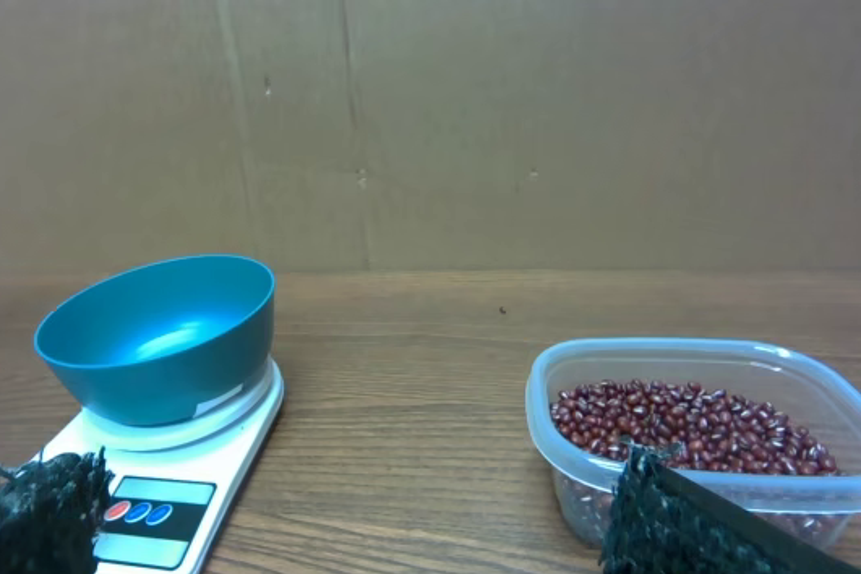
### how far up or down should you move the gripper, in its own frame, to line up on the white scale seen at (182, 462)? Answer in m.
down by 0.173 m

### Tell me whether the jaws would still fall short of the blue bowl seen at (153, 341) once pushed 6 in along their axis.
yes

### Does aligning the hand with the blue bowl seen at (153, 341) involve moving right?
no

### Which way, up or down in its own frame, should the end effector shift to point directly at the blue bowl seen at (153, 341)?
down

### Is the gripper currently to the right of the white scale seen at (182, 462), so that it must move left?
yes

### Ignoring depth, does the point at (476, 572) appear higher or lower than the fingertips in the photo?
lower

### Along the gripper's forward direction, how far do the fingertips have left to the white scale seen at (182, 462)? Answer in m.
about 0.191 m

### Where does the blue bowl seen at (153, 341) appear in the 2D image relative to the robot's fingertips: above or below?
above

